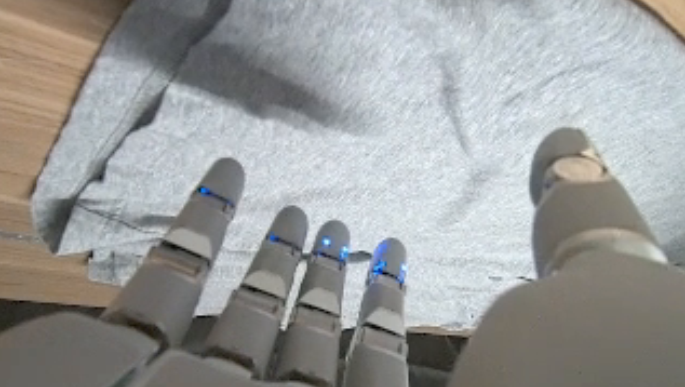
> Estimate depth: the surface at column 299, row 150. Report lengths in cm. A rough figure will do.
24 cm
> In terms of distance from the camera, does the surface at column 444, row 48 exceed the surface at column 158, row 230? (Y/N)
N
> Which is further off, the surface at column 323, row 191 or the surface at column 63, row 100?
the surface at column 323, row 191
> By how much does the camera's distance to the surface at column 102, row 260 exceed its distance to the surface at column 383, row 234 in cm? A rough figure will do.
5 cm
